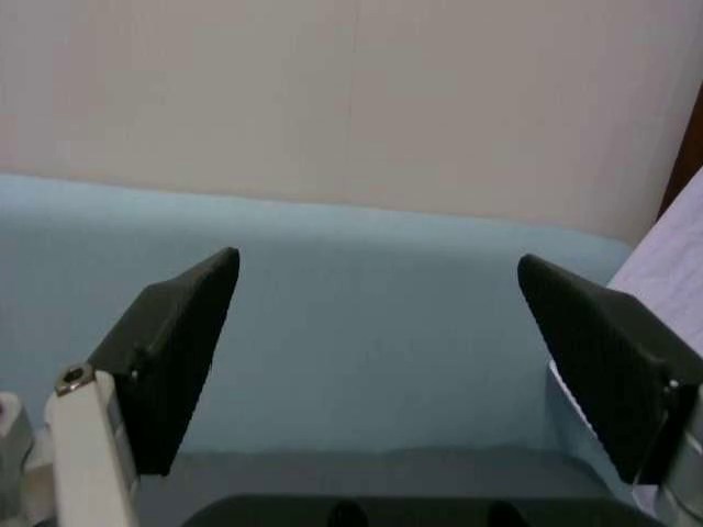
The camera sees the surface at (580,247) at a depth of 0.77m.
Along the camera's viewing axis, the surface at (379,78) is 0.69m out.
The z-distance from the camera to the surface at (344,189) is 0.73m.
